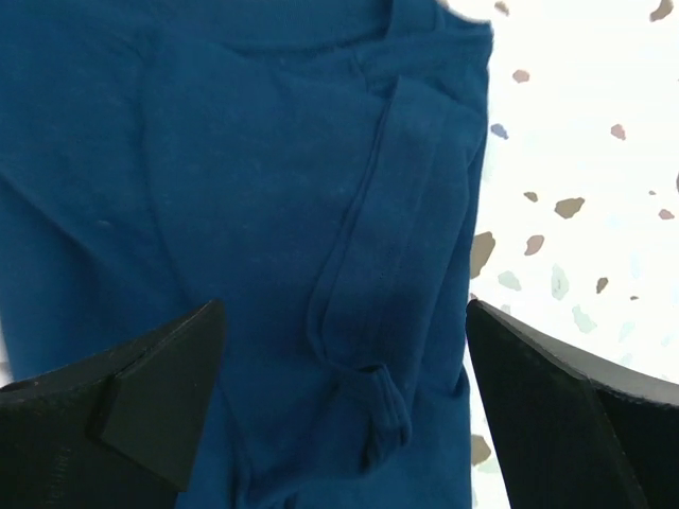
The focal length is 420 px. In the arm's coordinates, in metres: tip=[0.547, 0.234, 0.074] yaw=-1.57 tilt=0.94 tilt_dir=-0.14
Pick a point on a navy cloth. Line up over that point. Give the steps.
Navy cloth: pixel (272, 158)
Going straight down, the gripper lands at: (326, 304)
Offset right in the picture ~ -0.026 m
Offset up in the picture ~ 0.066 m
Picture right, in the arm's axes = (cos(yaw), sin(yaw)) = (cos(-1.57), sin(-1.57)) = (0.001, -1.000)
Picture up, in the arm's axes = (-sin(yaw), cos(yaw)) = (1.000, 0.001)
Move = offset right * picture right + offset up * picture up = -0.026 * (0.001, -1.000) + 0.066 * (1.000, 0.001) = (0.066, 0.026) m
Target = tip + move = (0.547, 0.234) + (0.066, 0.026) = (0.613, 0.260) m
Length of the move = sqrt(0.066**2 + 0.026**2) = 0.071 m
Already lined up (within 0.02 m)? 0.071 >= 0.02, so no
